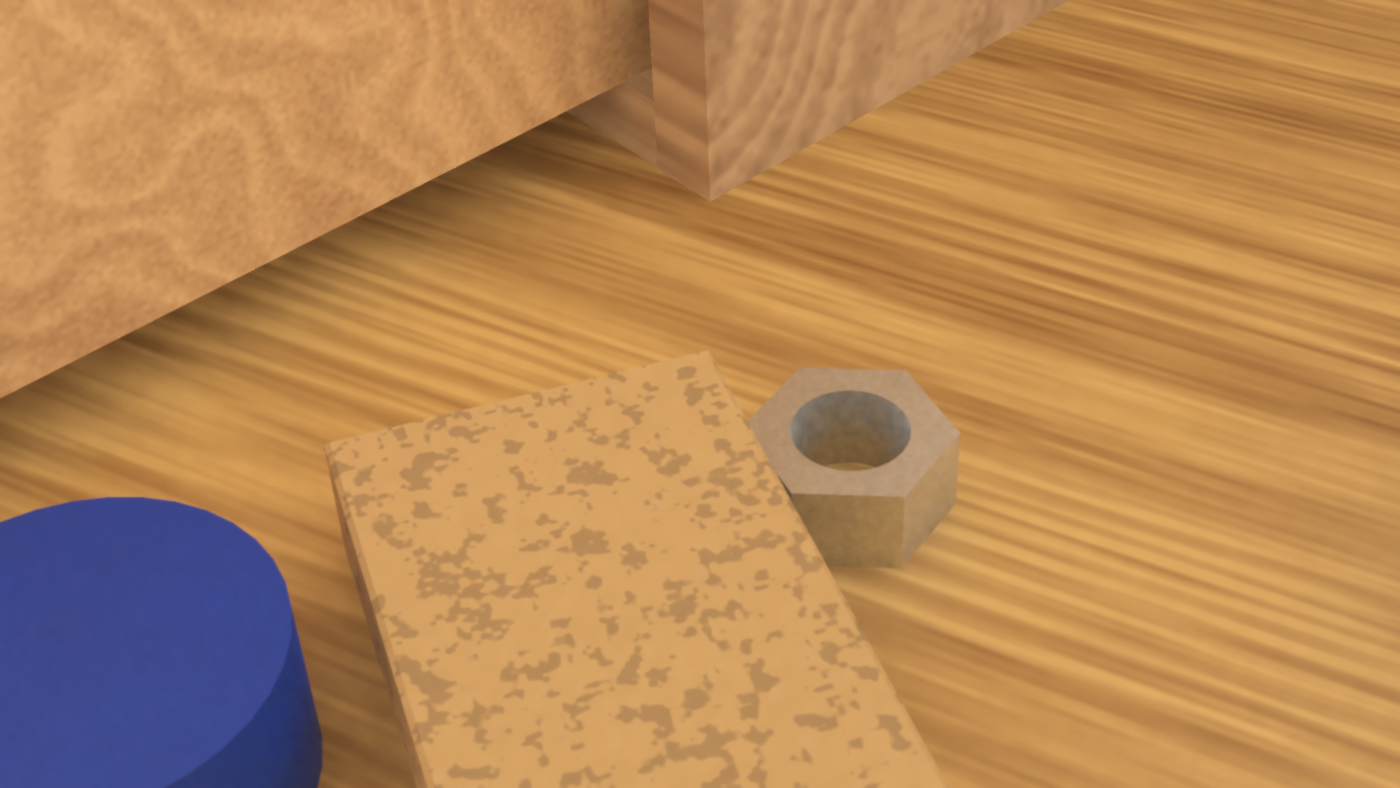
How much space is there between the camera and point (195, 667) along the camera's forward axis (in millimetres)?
236

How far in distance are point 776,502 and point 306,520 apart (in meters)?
0.072

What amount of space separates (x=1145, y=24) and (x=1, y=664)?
0.240 meters

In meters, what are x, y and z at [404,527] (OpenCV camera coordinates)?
(-0.037, 0.017, 0.257)

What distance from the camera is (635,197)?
345mm

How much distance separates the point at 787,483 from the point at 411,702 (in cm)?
6.2

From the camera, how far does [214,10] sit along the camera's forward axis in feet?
0.932

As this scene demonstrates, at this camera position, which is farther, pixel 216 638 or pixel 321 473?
pixel 321 473

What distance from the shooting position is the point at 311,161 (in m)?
0.309

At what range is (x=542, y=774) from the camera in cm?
22.6

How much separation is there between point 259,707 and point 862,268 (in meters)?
0.135

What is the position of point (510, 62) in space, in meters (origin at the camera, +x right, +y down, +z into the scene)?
(-0.030, -0.053, 0.328)

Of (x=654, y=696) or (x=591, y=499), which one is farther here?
(x=591, y=499)

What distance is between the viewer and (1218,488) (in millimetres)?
287

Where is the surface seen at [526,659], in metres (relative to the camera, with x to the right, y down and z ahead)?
(-0.020, 0.031, 0.239)

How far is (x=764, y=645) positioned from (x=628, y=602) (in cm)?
1.8

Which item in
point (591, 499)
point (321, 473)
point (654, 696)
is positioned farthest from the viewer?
point (321, 473)

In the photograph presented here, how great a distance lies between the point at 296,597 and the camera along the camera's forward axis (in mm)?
277

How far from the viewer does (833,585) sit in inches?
9.72

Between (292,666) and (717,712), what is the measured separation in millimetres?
50

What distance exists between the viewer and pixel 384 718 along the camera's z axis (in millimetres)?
261

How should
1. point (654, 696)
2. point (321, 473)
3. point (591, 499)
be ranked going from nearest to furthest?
point (654, 696), point (591, 499), point (321, 473)
